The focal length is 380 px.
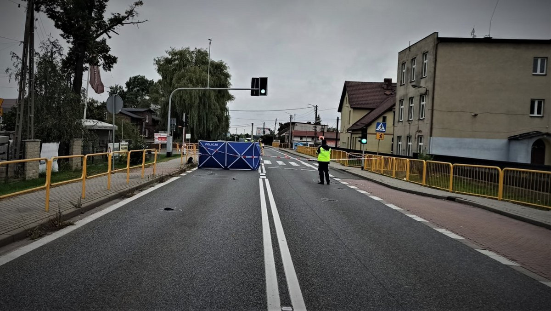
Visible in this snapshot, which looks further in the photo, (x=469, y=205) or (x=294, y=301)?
(x=469, y=205)

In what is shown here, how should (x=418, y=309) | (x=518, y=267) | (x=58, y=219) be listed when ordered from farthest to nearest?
(x=58, y=219) → (x=518, y=267) → (x=418, y=309)

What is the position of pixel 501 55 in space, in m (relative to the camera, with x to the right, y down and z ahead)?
(15.93, -7.00, 27.11)

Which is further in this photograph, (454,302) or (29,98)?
(29,98)

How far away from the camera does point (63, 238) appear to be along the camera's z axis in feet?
19.1

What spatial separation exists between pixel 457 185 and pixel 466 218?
18.2ft

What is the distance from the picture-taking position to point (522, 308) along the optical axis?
12.3 ft

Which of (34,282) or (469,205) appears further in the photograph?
(469,205)

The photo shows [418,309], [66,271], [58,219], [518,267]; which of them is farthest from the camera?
[58,219]

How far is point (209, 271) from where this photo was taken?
4457mm

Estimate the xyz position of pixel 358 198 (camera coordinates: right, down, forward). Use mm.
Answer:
(2509, 1314, 11648)

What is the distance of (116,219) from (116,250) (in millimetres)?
2157

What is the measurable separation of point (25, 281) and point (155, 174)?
1146 centimetres

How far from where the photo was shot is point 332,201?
10.7 metres

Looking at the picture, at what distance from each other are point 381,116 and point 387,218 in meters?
34.2

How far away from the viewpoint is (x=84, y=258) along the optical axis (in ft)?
15.9

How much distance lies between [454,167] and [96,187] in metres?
12.1

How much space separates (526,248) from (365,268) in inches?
139

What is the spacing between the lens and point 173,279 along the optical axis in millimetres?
4160

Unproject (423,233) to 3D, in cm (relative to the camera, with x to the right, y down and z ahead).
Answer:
(275, 144, 714)

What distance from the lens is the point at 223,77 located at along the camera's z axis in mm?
44844

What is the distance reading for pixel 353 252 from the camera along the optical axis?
551 cm

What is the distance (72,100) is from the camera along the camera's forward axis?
1906 cm
